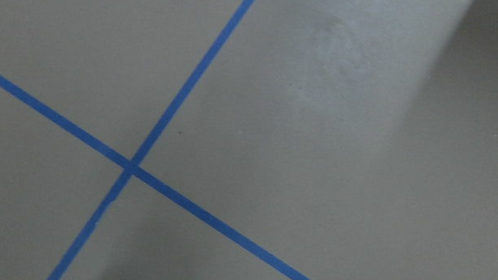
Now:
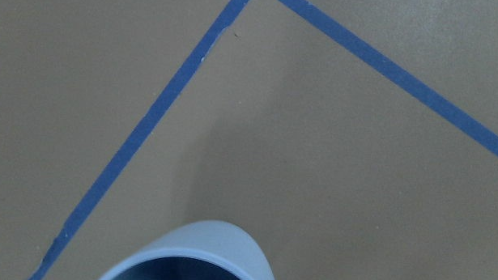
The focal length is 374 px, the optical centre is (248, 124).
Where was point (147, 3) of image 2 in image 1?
[58, 188]
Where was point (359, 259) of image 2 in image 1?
out of view
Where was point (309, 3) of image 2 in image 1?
[165, 184]
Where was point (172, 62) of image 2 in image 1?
[75, 227]
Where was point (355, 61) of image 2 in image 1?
[194, 219]
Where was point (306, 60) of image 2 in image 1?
[164, 220]
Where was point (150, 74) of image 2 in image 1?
[60, 236]
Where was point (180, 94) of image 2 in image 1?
[81, 248]
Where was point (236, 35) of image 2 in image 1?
[118, 206]
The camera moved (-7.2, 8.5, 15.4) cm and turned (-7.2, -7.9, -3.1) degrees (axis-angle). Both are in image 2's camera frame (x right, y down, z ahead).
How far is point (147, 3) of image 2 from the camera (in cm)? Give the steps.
Match in image 1: (58, 188)
Lens distortion: small
Corrected for the turn = (58, 188) rotated by (7.2, 7.9, 3.1) degrees = (119, 130)
Shift in y = 130 - 3 = 127 px
Pixels from centre = 130 - 124 = 6 px
Depth = (focal length * move down - pixels from centre * move ahead) / shift = (374 * 8.5 - 6 * 15.4) / 127 = (3179 - 92.4) / 127 = 3086.6 / 127 = 24.3 cm
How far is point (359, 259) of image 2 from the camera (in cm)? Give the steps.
Match in image 1: out of view, so can't triangulate
Depth by eye: about 23.2 cm
